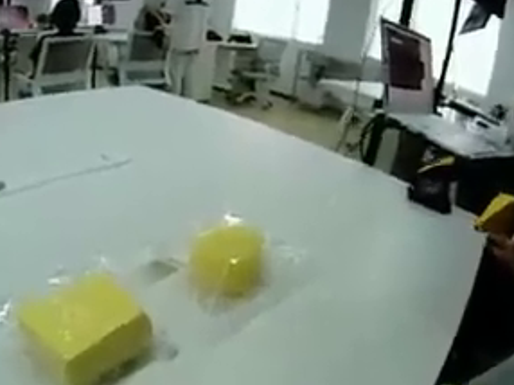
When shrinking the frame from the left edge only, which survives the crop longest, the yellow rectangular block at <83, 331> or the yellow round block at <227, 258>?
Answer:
the yellow round block
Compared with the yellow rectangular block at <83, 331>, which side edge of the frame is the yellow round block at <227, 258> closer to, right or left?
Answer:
right
